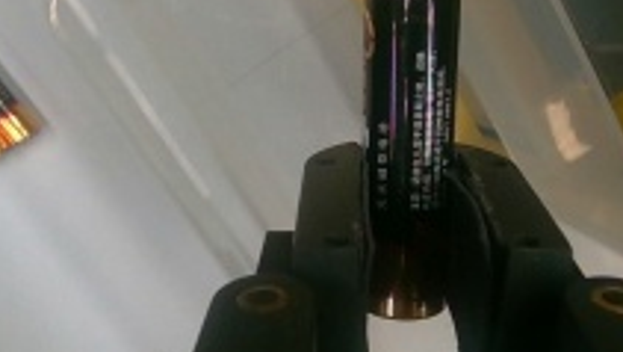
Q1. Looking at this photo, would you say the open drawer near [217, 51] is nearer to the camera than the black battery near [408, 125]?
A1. no

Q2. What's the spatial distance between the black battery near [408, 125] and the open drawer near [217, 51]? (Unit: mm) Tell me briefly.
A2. Roughly 217 mm in a straight line.

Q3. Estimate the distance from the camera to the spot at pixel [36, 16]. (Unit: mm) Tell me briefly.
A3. Close to 289 mm.

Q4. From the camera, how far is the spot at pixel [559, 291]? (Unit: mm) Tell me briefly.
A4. Around 77 mm.

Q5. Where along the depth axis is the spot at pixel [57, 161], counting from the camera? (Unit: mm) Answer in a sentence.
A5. The camera is 301 mm from the spot at pixel [57, 161].

